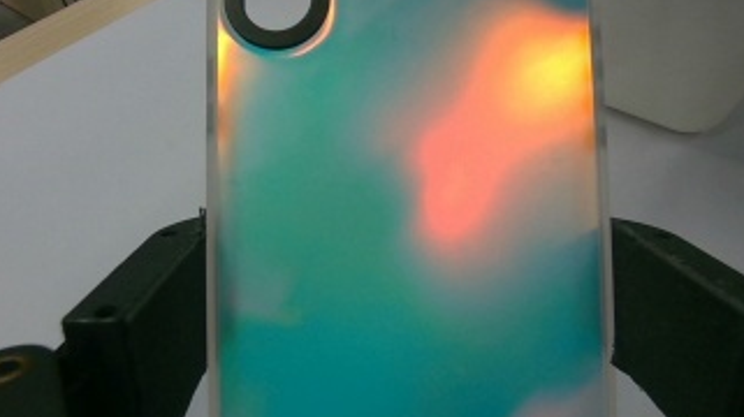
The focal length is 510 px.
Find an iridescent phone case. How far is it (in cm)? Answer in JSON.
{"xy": [409, 369], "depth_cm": 8.3}
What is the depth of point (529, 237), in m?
0.083
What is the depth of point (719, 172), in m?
0.249
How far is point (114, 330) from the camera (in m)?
0.065
